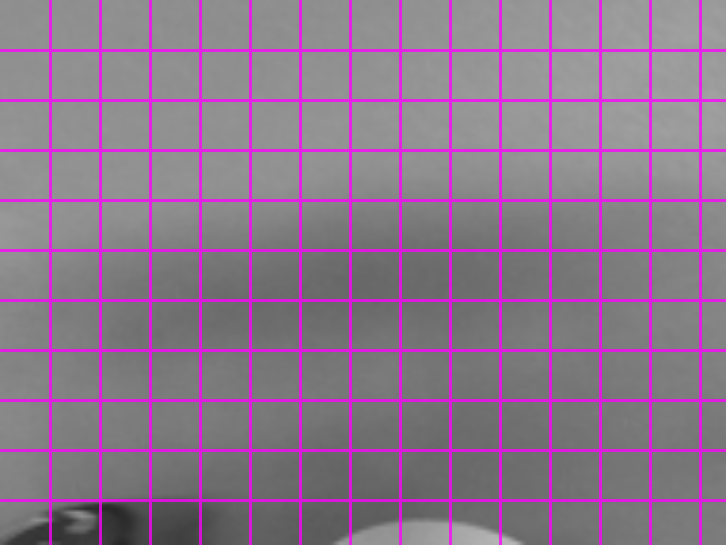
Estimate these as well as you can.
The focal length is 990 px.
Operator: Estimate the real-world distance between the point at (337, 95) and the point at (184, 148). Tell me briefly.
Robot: 4.2 cm
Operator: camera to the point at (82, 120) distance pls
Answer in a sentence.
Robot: The depth is 26.8 cm.
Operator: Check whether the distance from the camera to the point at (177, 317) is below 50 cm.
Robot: yes
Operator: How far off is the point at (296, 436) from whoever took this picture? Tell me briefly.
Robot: Roughly 26.5 cm.
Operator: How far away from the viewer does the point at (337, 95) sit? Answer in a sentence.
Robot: Its depth is about 25.3 cm.
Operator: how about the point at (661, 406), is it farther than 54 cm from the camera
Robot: no
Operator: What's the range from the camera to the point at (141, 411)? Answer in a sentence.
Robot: The point at (141, 411) sits about 27.3 cm away.
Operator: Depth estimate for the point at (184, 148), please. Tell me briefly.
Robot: 26.3 cm, roughly.
